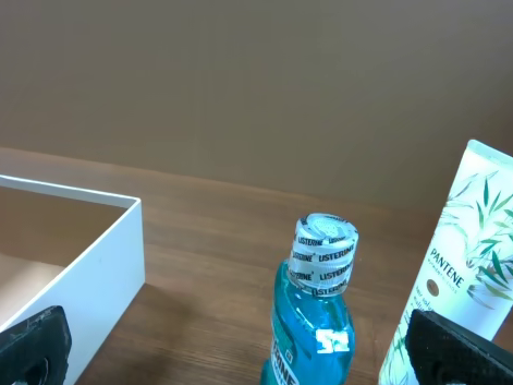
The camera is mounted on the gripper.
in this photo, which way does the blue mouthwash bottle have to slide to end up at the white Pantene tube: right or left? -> right
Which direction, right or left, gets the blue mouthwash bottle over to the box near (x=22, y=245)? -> left
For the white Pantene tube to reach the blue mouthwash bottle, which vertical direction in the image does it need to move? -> down
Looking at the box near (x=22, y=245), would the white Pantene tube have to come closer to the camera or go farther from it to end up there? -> farther
